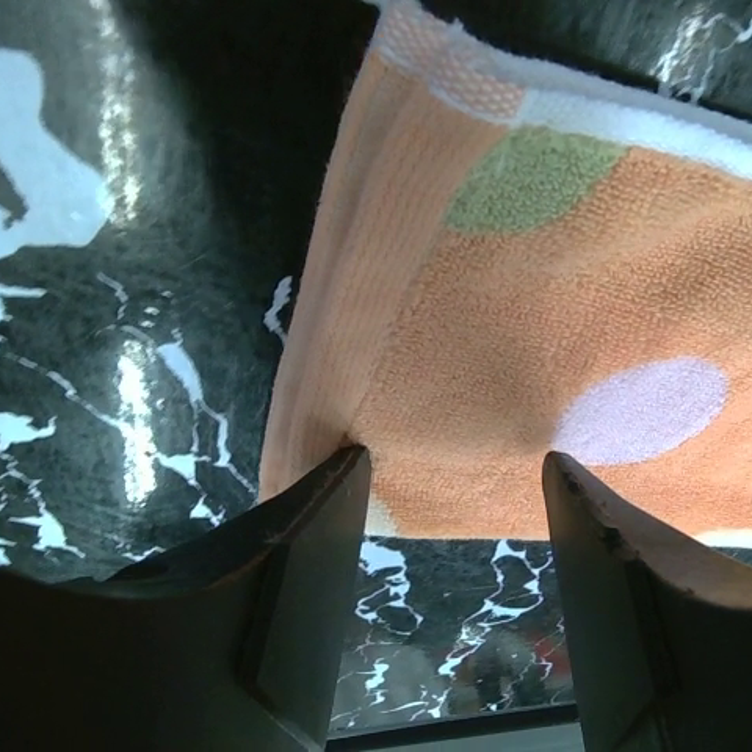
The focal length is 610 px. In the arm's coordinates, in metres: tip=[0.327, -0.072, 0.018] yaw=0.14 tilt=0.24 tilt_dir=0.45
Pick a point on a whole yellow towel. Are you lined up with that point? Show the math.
Whole yellow towel: at (680, 296)
Spot straight below the gripper: (452, 455)
Offset right in the image ≈ 0.047 m
Offset up in the image ≈ 0.043 m
Image right, in the arm's axes = (cos(yaw), sin(yaw)) = (cos(0.14), sin(0.14)) = (0.990, 0.140)
Image up, in the arm's axes = (-sin(yaw), cos(yaw)) = (-0.140, 0.990)
Move = offset right · image right + offset up · image up = 0.047 · (0.990, 0.140) + 0.043 · (-0.140, 0.990) = (0.041, 0.049) m
New position = tip + move = (0.327, -0.072) + (0.041, 0.049) = (0.368, -0.023) m
Distance to move = √(0.041² + 0.049²) = 0.064 m
Lined up (within 0.02 m)? 0.064 ≥ 0.02, so no
